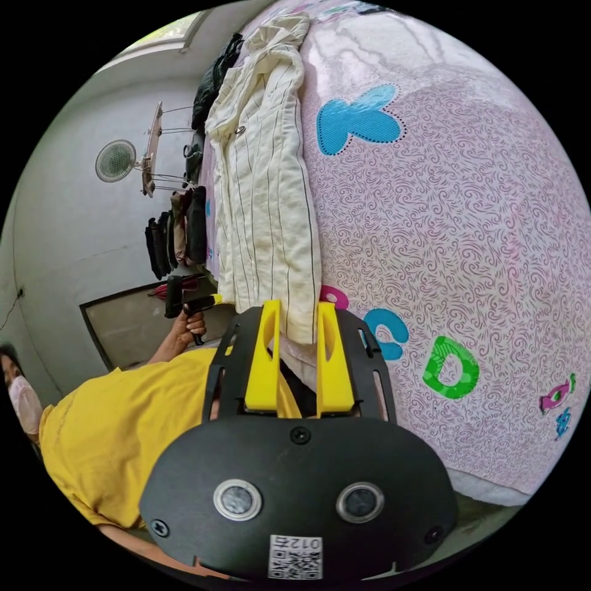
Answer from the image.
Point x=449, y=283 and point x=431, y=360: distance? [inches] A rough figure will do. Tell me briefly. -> A string stretched from point x=449, y=283 to point x=431, y=360 would measure 2 inches.
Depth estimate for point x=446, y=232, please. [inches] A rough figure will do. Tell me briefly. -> Point x=446, y=232 sits 3 inches from the camera.
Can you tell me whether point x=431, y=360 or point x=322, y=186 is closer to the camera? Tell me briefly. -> Out of point x=431, y=360 and point x=322, y=186, closest to the camera is point x=431, y=360.
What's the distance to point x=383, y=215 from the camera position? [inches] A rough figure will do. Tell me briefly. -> Looking through the camera, point x=383, y=215 is about 4 inches away.
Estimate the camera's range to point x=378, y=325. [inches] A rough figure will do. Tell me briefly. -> Along the camera's viewing axis, point x=378, y=325 is 5 inches out.
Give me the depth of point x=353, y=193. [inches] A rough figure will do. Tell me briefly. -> Point x=353, y=193 has a depth from the camera of 5 inches.
